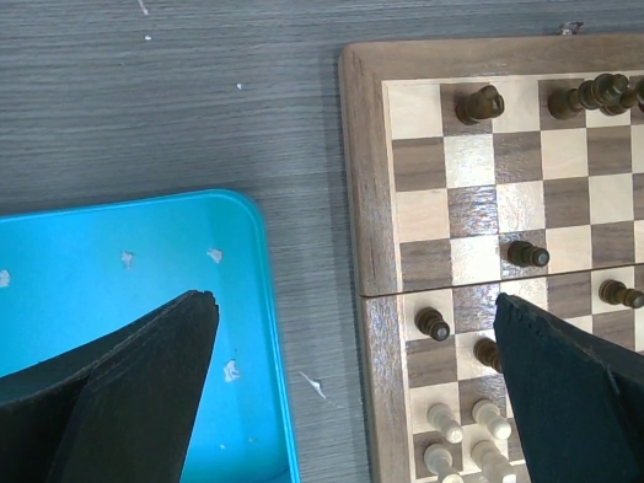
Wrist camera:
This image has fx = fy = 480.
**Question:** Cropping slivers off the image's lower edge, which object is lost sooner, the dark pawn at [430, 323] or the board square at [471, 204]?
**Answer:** the dark pawn

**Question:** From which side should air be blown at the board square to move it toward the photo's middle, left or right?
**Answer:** right

